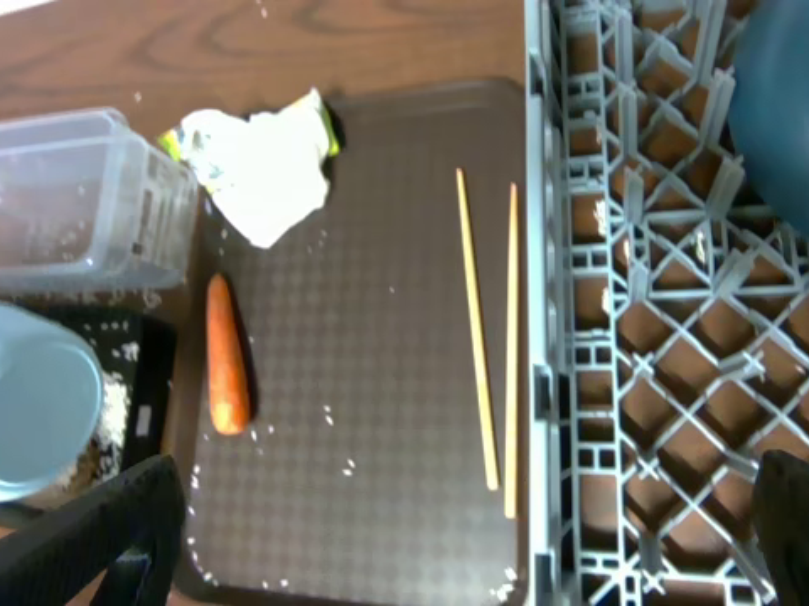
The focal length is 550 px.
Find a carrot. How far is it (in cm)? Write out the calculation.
Location: (228, 379)
Edge pixels: (221, 274), (230, 432)
Apparent size = sqrt((230 - 221)^2 + (432 - 274)^2) = 158 px
Actual size: about 13.4 cm
Distance from the camera = focal length * actual size / apparent size = 550 * 13.4 / 158 = 46.6 cm
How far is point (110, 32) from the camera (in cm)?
58.8
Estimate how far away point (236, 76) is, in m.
0.524
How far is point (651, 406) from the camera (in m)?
0.358
